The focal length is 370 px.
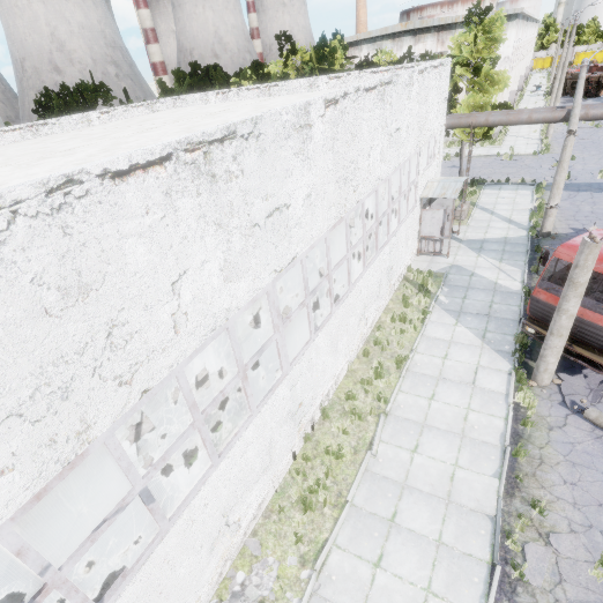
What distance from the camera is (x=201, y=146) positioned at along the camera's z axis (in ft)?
17.1

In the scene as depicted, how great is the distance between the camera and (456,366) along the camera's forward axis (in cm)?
1195

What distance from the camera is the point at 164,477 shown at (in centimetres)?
949

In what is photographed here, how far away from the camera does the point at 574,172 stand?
2729 centimetres

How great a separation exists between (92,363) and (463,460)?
8.79 metres

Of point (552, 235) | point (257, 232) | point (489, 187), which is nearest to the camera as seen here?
point (257, 232)

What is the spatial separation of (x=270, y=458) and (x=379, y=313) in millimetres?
8064

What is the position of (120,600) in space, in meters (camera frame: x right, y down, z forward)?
(-2.61, 4.32, 4.98)

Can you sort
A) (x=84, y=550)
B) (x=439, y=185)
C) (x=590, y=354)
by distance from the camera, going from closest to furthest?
(x=84, y=550) < (x=590, y=354) < (x=439, y=185)

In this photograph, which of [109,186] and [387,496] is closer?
[109,186]

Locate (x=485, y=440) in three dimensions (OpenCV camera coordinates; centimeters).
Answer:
(481, 367, 954)

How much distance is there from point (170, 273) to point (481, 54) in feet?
80.4

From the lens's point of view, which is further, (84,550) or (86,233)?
(84,550)

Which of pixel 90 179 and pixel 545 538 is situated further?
pixel 545 538

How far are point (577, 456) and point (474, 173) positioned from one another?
26.1 m

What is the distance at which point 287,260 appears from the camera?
774 cm

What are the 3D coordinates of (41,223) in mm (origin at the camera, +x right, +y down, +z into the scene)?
(-2486, -731, 3530)

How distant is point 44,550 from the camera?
8145 mm

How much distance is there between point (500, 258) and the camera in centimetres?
1787

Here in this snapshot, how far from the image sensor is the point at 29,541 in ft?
27.5

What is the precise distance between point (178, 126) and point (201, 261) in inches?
442

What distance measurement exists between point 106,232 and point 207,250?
1.64m

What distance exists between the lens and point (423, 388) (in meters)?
11.3
